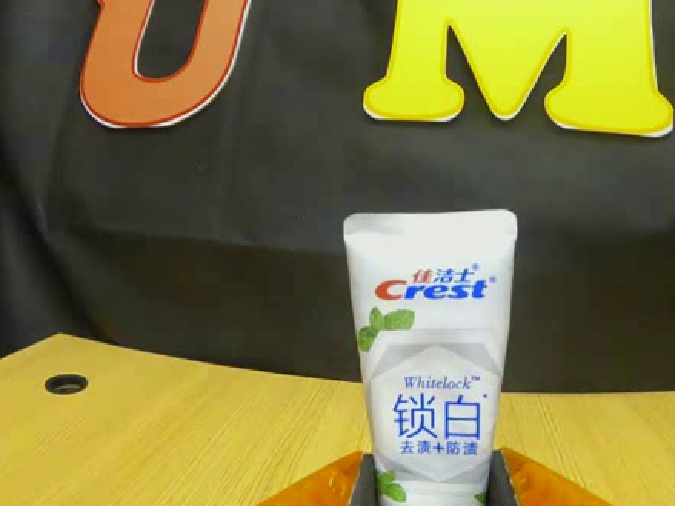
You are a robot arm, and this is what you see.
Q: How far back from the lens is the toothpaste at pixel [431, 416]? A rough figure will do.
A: 11 cm.
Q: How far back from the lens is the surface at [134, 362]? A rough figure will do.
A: 59 cm.
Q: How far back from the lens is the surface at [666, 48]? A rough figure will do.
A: 44 cm.
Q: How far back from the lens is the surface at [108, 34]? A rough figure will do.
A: 59 cm.
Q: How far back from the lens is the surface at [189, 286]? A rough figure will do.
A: 60 cm.
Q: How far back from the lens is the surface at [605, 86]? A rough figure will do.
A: 47 cm.
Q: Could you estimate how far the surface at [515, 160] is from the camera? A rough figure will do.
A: 51 cm.
